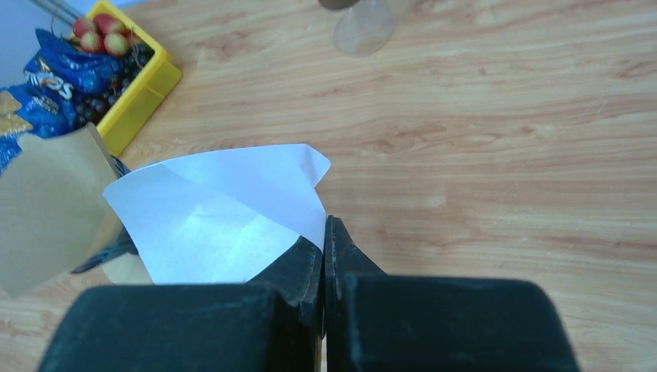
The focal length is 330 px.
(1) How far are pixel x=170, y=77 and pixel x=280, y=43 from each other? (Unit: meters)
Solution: 0.191 meters
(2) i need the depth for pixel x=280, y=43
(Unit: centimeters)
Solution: 49.2 centimeters
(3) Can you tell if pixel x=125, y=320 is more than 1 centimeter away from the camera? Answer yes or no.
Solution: yes
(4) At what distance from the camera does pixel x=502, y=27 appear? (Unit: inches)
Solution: 14.8 inches
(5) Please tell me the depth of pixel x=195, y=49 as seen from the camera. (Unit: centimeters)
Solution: 55.9 centimeters
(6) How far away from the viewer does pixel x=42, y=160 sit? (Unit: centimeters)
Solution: 23.9 centimeters
